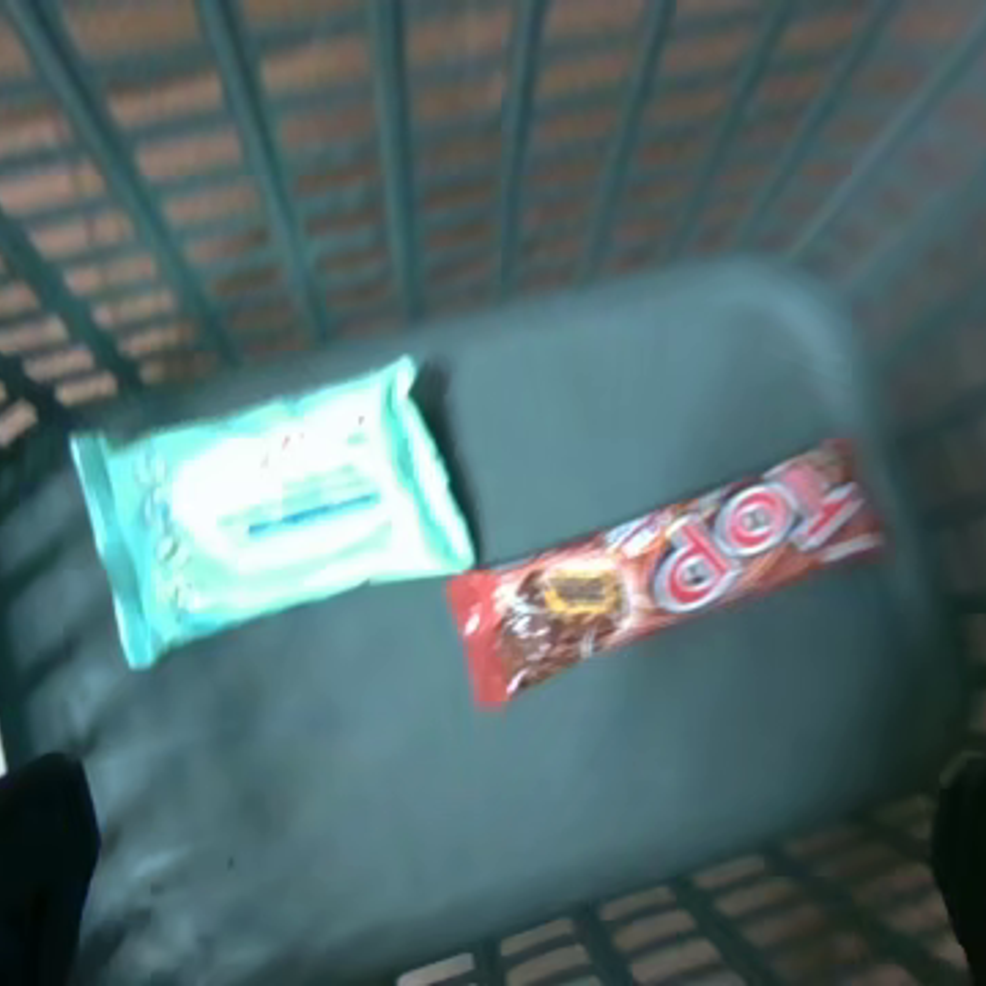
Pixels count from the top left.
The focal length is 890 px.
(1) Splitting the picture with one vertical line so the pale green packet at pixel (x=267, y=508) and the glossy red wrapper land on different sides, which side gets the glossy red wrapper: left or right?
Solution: right
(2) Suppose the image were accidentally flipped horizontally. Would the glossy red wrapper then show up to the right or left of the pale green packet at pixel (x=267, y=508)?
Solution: left
